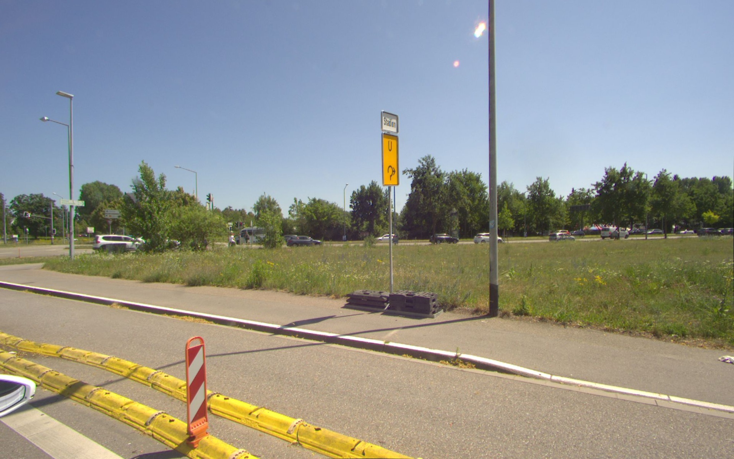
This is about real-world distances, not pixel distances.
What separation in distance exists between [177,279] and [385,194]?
6160 centimetres

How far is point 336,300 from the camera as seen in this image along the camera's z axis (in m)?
7.97

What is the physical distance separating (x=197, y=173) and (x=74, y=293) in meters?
44.8

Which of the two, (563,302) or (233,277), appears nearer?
(563,302)

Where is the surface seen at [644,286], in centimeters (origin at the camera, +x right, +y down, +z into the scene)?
(671, 117, 907)

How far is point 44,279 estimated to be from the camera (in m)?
13.1

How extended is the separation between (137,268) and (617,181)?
2339 inches

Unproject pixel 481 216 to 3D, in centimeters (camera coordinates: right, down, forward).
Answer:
(2320, -388, 7647)

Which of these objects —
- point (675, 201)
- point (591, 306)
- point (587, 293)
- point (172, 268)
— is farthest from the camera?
point (675, 201)

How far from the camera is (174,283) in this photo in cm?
1121

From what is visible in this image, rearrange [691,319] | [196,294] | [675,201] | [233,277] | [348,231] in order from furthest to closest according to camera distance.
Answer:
[348,231] > [675,201] > [233,277] > [196,294] > [691,319]

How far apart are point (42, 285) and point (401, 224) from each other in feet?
232

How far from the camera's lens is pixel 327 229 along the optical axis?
74707 mm

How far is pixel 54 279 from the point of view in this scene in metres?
12.9

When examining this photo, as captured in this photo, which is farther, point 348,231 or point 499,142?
point 348,231

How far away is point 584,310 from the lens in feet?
21.9

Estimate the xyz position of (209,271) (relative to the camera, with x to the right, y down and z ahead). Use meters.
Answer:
(-4.59, 0.97, 10.91)

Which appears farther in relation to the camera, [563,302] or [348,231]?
[348,231]

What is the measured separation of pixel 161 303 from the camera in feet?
27.0

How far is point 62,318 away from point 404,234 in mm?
72844

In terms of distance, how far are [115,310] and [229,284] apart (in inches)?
110

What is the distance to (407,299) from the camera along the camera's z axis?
263 inches

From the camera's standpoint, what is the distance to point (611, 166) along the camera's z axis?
182 feet
